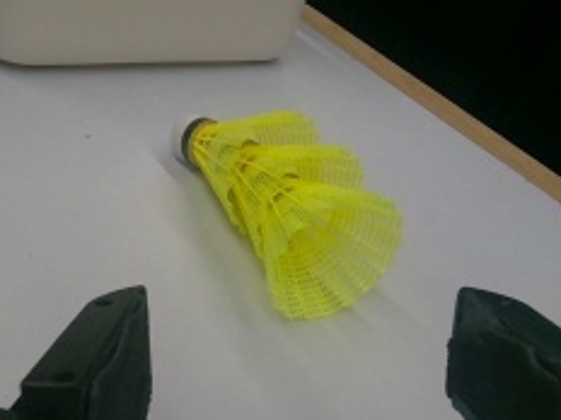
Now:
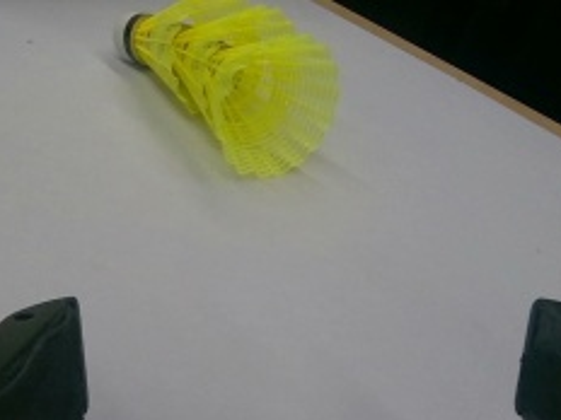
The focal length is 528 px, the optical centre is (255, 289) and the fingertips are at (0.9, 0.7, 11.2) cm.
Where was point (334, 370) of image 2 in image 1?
out of view
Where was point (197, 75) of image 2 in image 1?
[253, 210]
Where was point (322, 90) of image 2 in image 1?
[383, 232]
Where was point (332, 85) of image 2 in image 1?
[394, 231]
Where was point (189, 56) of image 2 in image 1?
[247, 187]
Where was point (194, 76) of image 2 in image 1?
[250, 209]
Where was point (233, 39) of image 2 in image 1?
[297, 171]
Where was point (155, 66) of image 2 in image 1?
[210, 178]
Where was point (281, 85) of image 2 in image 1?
[340, 218]
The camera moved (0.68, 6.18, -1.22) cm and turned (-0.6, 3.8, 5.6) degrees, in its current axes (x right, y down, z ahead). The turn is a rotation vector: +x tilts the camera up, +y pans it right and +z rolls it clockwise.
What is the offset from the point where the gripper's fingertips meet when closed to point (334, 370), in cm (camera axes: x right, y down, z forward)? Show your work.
Match in image 1: out of view, so can't triangulate
Depth by eye ≈ 17.7 cm
Right of the camera = (x − centre x) × depth / focal length = (334 − 255) × 17.7 / 528 = 2.6 cm
Down from the camera = (y − centre y) × depth / focal length = (370 − 289) × 17.7 / 528 = 2.7 cm
Offset = (right, down, depth) − fingertips = (2.6, 2.7, 17.7) − (0.9, 0.7, 11.2) = (1.7, 2.0, 6.5) cm
Between the fingers? no
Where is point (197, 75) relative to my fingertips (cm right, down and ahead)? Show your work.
Match in image 1: (253, 210)
Lens distortion: small
Without the rotation = (253, 210) rotated by (0.6, -3.8, -5.6) degrees = (210, 206)
Parallax in y = 206 − 75 = 131 px
Pixels from centre = 206 − 289 = -83 px
Depth = (focal length × move down − pixels from centre × move ahead) / parallax = (528 × 6.18 − (-83) × (-1.22)) / 131 = (3263.04 − 101.26) / 131 = 3161.78 / 131 = 24.1 cm
Right of the camera = (x − centre x) × depth / focal length = (197 − 255) × 24.1 / 528 = -2.6 cm
Down from the camera = (y − centre y) × depth / focal length = (75 − 289) × 24.1 / 528 = -9.8 cm
Offset = (right, down, depth) − fingertips = (-2.6, -9.8, 24.1) − (0.9, 0.7, 11.2) = (-3.5, -10.5, 12.9) cm
Between the fingers? no
